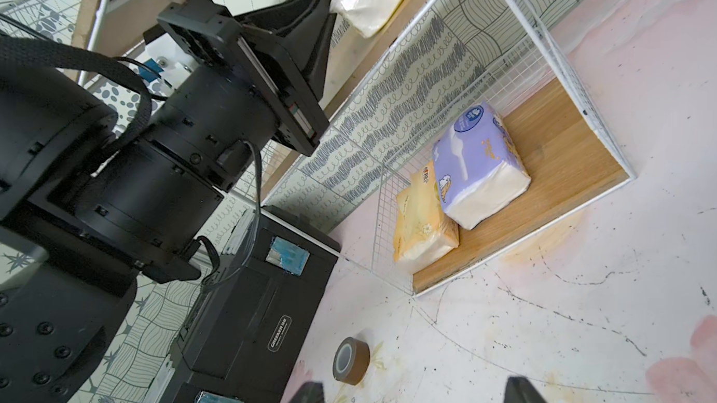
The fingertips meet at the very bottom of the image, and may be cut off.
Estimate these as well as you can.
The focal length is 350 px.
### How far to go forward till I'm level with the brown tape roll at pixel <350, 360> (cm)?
Roughly 28.1 cm.

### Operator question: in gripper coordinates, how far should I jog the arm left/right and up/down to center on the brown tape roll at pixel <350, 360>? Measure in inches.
In the gripper's frame, pointing the fingers straight at the brown tape roll at pixel <350, 360> calls for a shift of 3.4 in to the left and 12.6 in down.

